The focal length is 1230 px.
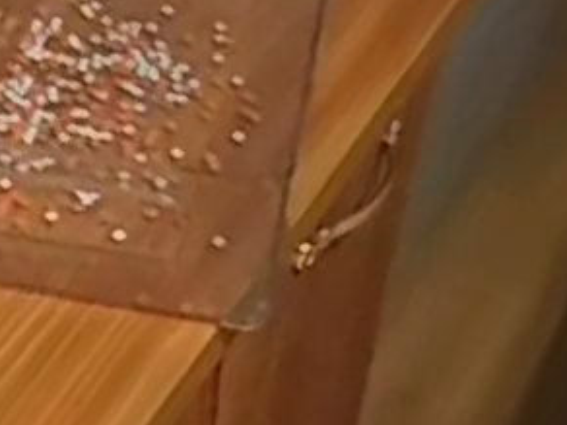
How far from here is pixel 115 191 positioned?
0.52 meters

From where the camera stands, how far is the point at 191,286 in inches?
18.67

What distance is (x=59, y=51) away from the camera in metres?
0.58

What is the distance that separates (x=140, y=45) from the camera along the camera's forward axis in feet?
1.92

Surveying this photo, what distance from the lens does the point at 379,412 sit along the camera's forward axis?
151.9 centimetres

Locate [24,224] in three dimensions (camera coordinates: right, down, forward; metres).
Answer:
(-0.104, 0.005, 0.488)

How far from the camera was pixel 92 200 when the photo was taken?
50.6cm

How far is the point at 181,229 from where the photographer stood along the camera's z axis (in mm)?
492

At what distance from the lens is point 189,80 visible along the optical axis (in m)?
0.57

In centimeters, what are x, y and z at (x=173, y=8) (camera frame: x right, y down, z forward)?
(-5.4, -10.1, 61.1)

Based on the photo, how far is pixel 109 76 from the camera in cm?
57.2

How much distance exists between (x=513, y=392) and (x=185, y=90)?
979 millimetres

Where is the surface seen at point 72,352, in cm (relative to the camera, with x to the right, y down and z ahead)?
(-7.9, 5.3, 45.7)
